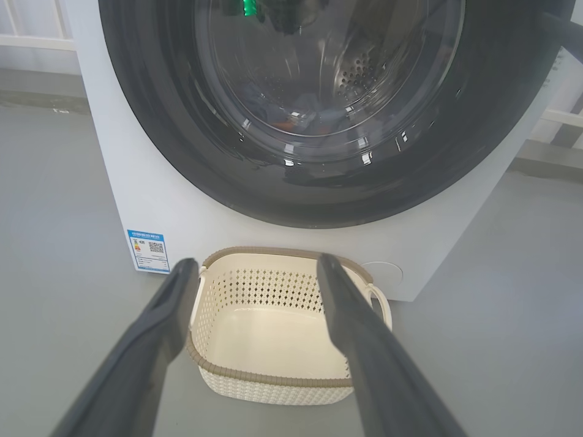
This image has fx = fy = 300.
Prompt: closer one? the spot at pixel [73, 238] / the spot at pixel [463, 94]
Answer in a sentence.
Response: That would be the spot at pixel [463, 94].

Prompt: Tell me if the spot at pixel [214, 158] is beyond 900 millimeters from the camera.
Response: no

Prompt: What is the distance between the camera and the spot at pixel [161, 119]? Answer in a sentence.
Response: I'd estimate 342 millimeters.

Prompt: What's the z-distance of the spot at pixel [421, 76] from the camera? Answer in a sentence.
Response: The camera is 360 millimeters from the spot at pixel [421, 76].

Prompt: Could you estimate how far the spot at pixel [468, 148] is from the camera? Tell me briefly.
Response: 354 millimeters.

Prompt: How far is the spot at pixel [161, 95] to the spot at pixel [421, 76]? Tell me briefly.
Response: About 305 millimeters.

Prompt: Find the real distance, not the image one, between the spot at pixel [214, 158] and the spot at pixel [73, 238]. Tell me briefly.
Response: Just about 473 millimeters.

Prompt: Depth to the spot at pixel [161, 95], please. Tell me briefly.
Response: Maybe 329 millimeters.

